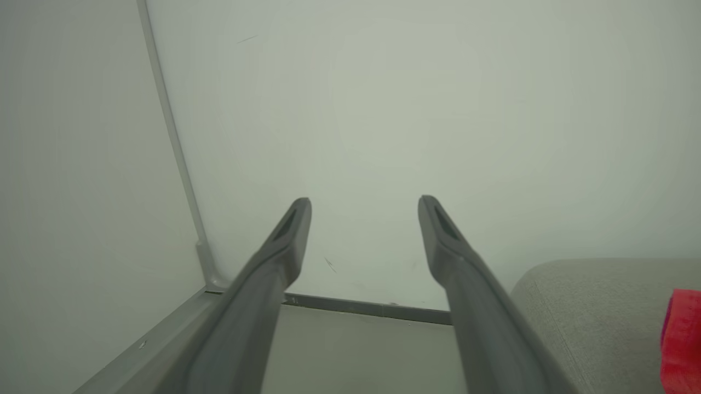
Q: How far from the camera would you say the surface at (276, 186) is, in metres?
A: Approx. 0.847 m.
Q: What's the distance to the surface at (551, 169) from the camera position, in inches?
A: Approx. 23.3 in.
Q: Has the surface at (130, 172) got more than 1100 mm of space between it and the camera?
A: No.
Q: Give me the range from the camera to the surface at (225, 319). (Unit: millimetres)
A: Approx. 67 mm.
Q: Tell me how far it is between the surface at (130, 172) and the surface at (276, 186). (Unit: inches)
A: Approx. 16.4 in.
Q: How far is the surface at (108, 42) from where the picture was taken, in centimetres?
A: Approx. 70.0 cm.
